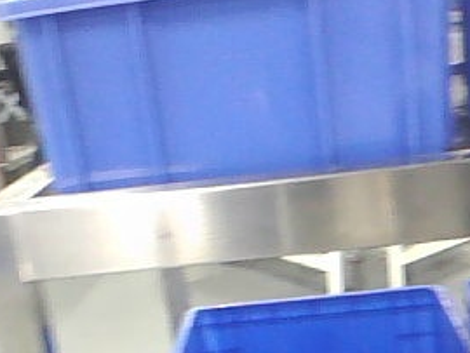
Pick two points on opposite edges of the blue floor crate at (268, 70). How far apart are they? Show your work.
Real span ≈ 32.1 cm
Opposite edges: (33, 105), (446, 45)
Apparent span = sqrt((446 - 33)^2 + (105 - 45)^2) = 417 px
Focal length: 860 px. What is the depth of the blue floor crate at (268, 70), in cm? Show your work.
Distance from the camera = focal length * real span / apparent span = 860 * 32.1 / 417 = 66.2 cm
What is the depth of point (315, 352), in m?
1.419
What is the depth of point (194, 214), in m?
0.650
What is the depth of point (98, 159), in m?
0.695
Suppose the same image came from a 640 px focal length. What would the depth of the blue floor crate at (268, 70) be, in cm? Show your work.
Distance from the camera = focal length * real span / apparent span = 640 * 32.1 / 417 = 49.3 cm
